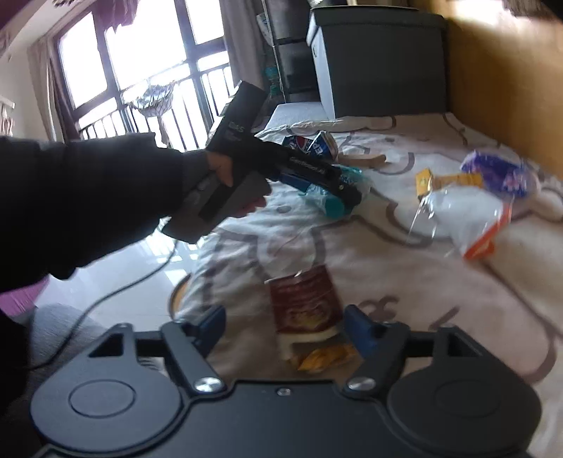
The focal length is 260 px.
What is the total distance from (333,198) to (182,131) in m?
2.223

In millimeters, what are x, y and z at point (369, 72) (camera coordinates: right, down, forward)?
(216, -454, 557)

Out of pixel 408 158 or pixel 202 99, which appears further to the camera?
pixel 202 99

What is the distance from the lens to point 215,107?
191.4cm

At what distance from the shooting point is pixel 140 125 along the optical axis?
6.516 ft

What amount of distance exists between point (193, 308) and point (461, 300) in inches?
9.94

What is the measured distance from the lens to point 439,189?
0.912 feet

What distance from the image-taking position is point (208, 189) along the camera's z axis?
0.257 m

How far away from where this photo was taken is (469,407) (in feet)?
0.132

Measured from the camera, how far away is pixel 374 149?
49.4 cm

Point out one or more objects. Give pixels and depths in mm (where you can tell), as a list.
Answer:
- floor (116,278): 1248 mm
- red snack packet (304,303)

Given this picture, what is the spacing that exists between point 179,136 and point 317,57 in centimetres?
171.7

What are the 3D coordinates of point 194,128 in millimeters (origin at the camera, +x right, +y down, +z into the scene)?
(-825, -1030, 2036)

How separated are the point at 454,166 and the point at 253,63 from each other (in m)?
1.733

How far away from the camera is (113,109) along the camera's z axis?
1872mm

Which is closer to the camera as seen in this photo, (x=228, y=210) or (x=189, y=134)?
(x=228, y=210)

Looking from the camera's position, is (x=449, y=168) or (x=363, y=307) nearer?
(x=363, y=307)

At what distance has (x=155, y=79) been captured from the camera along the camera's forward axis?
1729mm
